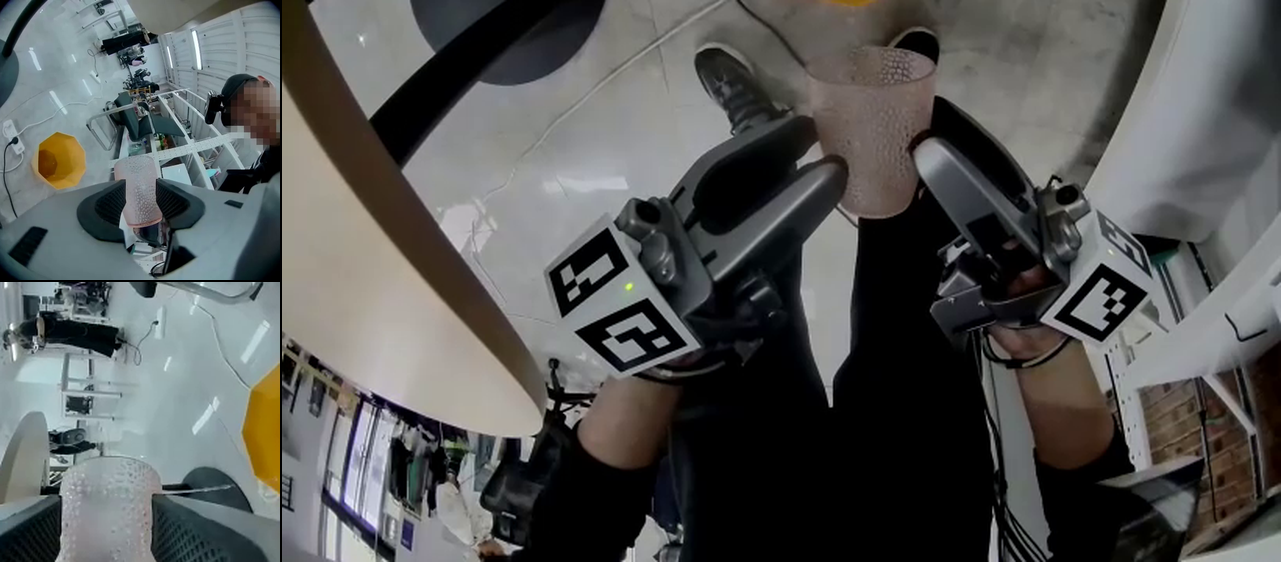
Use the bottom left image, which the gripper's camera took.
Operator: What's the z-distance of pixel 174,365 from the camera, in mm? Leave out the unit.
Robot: 1227
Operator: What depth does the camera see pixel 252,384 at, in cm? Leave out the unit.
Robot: 68.0
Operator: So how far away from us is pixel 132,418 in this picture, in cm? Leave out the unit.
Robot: 204.8
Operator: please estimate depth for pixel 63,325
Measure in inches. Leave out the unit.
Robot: 81.4
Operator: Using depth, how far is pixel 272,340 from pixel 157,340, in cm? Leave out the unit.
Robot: 101.6
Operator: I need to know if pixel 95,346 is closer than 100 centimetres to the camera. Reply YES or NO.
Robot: NO
